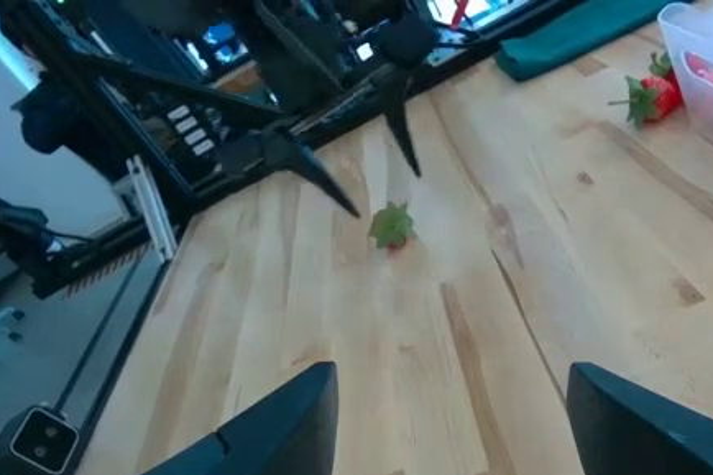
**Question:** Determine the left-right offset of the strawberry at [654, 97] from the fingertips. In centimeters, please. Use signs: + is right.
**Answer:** 16.2

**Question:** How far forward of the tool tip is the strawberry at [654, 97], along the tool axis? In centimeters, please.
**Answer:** 32.4

